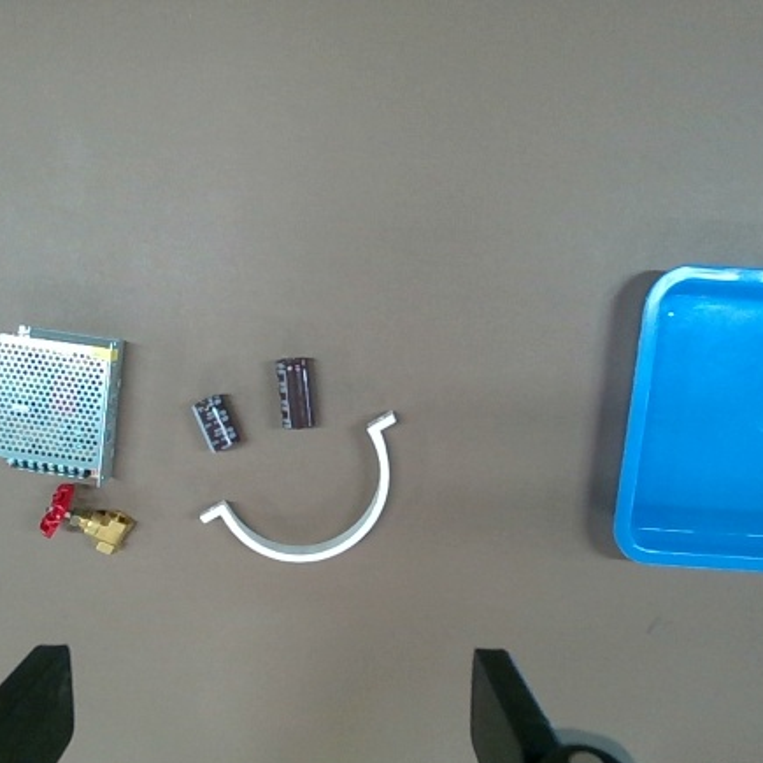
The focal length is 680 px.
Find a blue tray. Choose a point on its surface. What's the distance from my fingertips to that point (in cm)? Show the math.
Where the fingertips would meet: pixel (271, 685), depth ≈ 16.4 cm
Blue tray: pixel (748, 446), depth ≈ 61.9 cm
Forward = object depth − fingertip depth = 61.9 − 16.4 = 45.5 cm
Right of the fingertips ≈ 40.9 cm
Down from the fingertips ≈ -4.6 cm
Total distance = √(forward² + right² + down²) = √(45.5² + 40.9² + (-4.6)²) = 61.4 cm
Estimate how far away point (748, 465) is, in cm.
62.2
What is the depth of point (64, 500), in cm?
61.3
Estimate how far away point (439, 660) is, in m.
0.662
